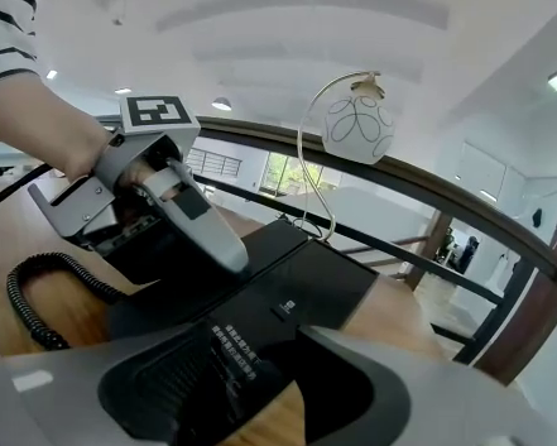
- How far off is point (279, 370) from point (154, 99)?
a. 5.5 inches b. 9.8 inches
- b. 9.8 inches
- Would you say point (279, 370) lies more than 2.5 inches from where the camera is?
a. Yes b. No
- a. Yes
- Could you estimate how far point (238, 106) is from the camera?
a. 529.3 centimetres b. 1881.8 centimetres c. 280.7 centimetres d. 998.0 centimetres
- a. 529.3 centimetres
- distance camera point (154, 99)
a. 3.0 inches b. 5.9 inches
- b. 5.9 inches
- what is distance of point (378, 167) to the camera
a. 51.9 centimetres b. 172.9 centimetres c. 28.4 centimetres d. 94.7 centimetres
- a. 51.9 centimetres
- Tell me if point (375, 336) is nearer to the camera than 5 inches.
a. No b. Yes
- a. No
